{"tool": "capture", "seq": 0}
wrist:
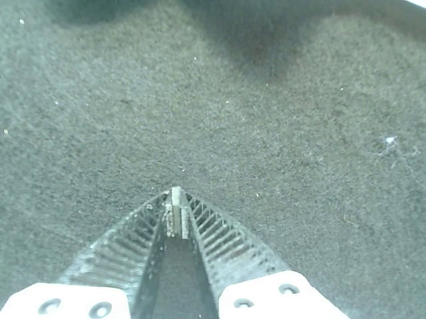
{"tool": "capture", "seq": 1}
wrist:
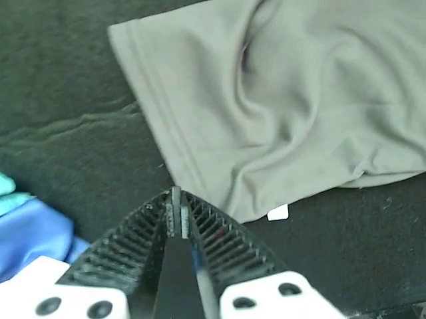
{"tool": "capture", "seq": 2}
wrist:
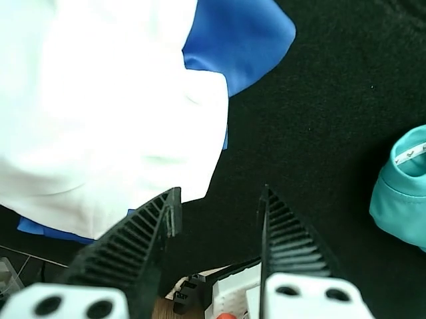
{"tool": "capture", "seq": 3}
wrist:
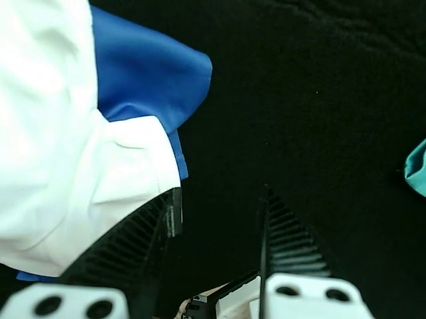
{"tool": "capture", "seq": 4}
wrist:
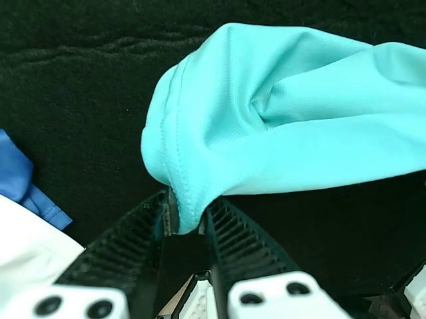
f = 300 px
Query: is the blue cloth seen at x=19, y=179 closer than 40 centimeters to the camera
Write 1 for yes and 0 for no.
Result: 1
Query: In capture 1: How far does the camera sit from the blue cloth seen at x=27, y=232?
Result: 22.5 centimeters
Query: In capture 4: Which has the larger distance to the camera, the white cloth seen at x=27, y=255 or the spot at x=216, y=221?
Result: The white cloth seen at x=27, y=255
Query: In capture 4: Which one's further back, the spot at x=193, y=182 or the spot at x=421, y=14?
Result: The spot at x=421, y=14
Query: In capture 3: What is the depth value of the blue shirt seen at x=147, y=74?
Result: 16.5 centimeters
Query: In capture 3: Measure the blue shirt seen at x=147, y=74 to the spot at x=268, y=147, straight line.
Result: 10.6 centimeters
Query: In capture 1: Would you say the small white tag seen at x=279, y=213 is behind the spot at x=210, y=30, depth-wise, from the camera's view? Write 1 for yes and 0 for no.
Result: 1
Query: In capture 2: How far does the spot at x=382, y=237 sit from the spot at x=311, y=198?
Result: 8.3 centimeters
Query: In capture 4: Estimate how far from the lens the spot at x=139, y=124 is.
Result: 22.9 centimeters
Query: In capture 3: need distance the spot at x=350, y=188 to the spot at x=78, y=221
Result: 19.8 centimeters
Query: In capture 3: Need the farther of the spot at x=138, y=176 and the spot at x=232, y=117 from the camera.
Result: The spot at x=232, y=117
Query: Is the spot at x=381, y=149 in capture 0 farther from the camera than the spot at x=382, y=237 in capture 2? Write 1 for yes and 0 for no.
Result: 0
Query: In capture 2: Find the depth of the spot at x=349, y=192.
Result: 24.6 centimeters
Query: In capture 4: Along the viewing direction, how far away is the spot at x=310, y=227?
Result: 27.5 centimeters
